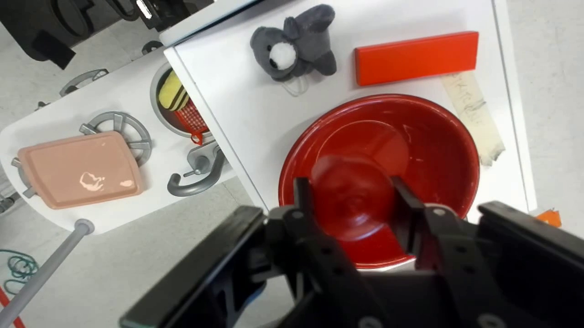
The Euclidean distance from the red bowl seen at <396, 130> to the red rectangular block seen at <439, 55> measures 0.069 m.
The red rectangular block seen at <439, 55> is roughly 0.029 m across.
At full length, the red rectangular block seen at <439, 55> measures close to 0.093 m.
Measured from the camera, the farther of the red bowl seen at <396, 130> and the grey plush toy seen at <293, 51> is the red bowl.
